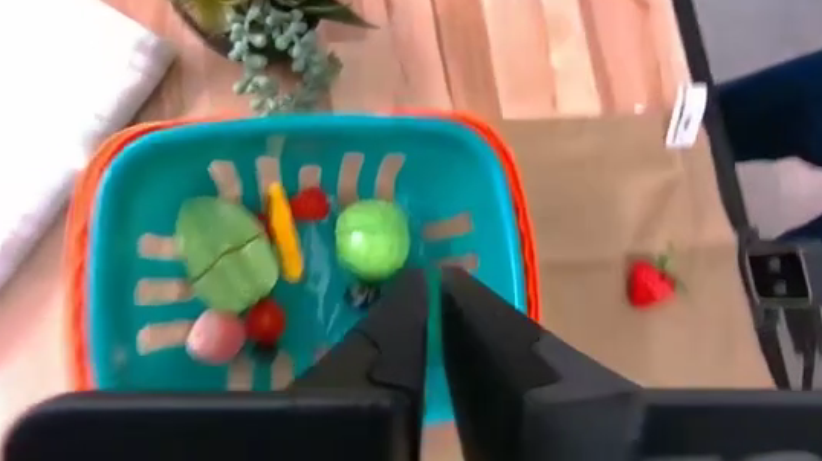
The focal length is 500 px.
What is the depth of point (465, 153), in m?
0.285
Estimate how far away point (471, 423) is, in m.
0.082
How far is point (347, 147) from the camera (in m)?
0.290
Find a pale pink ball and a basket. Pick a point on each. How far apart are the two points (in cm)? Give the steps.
Pale pink ball: at (217, 333), depth ≈ 29.7 cm
Basket: at (353, 154), depth ≈ 30.1 cm
Gap across the image ≈ 13.5 cm
Depth gap = 30.1 - 29.7 = 0.4 cm
Distance = √(gap across the image² + depth gap²) = √(13.5² + 0.4²) = 13.5 cm
